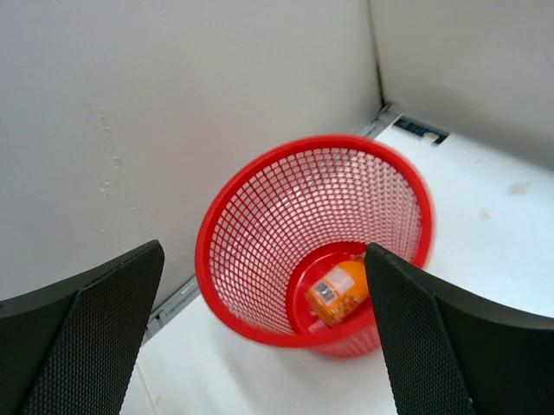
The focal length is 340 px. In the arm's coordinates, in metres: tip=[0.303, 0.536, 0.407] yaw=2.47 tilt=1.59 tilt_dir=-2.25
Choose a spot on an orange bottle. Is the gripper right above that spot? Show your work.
Orange bottle: pixel (338, 292)
Spot straight below the gripper: (380, 408)
Offset right in the picture: about -0.025 m
Offset up in the picture: about 0.131 m
Picture right, in the arm's axes = (cos(yaw), sin(yaw)) = (cos(2.47), sin(2.47)) = (-0.783, 0.622)
Picture up, in the arm's axes = (-sin(yaw), cos(yaw)) = (-0.622, -0.783)
Move = offset right * picture right + offset up * picture up = -0.025 * (-0.783, 0.622) + 0.131 * (-0.622, -0.783) = (-0.062, -0.118) m
New position = tip + move = (0.303, 0.536) + (-0.062, -0.118) = (0.241, 0.418) m
Length of the move = sqrt((-0.062)^2 + (-0.118)^2) = 0.133 m
Lined up (within 0.02 m)? 0.133 >= 0.02, so no
